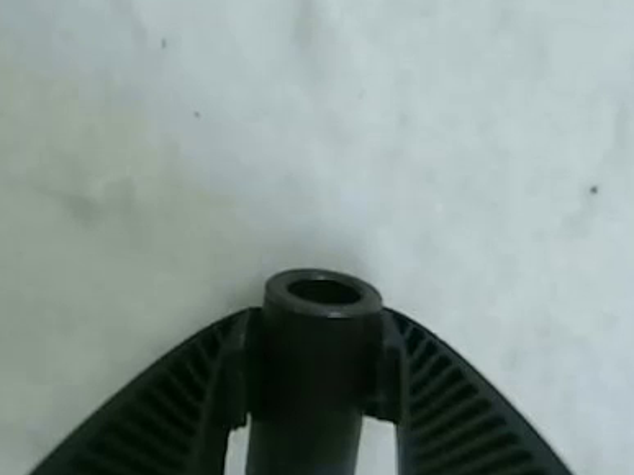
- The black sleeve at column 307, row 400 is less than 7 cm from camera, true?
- no
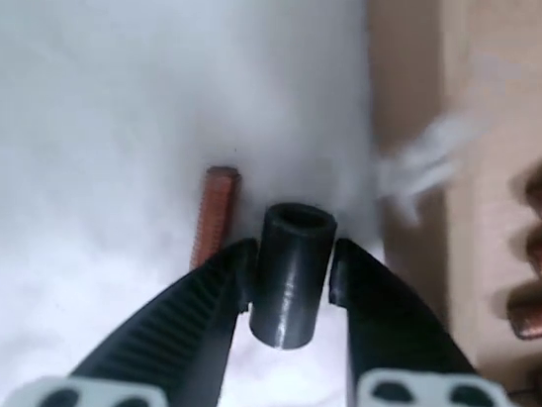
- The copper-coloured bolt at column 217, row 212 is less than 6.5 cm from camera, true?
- no
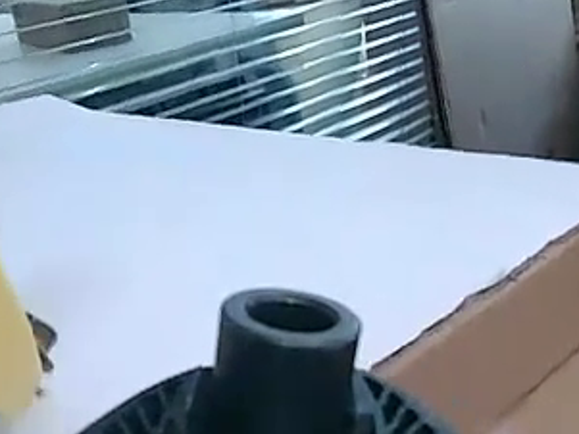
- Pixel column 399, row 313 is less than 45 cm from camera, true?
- yes
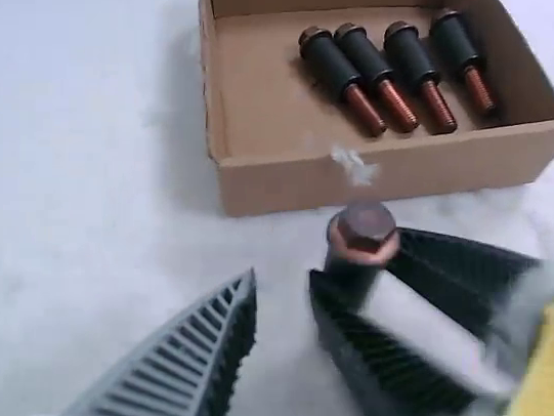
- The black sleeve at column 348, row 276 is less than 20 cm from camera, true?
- yes
